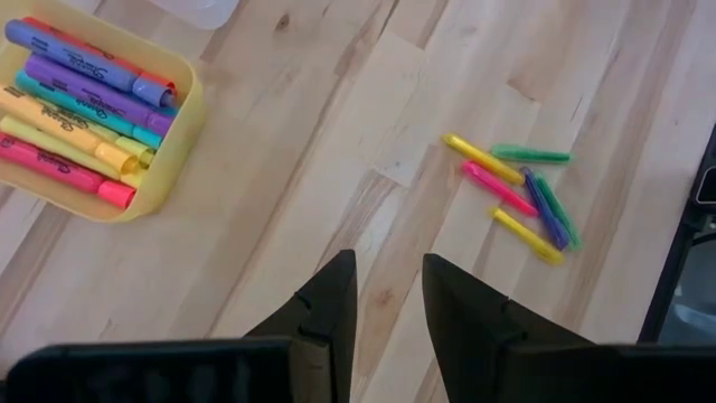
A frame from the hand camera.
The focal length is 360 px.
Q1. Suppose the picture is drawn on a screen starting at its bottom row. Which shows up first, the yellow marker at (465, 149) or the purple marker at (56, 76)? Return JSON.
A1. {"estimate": "the yellow marker"}

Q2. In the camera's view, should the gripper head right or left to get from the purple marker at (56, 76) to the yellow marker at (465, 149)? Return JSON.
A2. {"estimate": "right"}

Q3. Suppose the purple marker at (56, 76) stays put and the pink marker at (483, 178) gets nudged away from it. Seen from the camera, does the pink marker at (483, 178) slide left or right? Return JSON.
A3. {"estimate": "right"}

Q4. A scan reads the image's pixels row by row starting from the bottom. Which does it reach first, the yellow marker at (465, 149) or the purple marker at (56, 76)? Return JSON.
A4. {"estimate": "the yellow marker"}

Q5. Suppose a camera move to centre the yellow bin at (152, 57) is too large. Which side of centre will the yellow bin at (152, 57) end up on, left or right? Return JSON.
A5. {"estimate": "right"}

